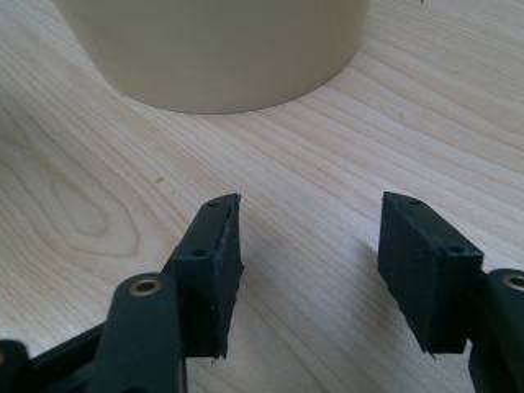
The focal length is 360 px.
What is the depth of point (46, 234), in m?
0.12
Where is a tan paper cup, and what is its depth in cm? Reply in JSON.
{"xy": [200, 56], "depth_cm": 11.9}
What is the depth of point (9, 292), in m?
0.10
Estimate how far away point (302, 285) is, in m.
0.11
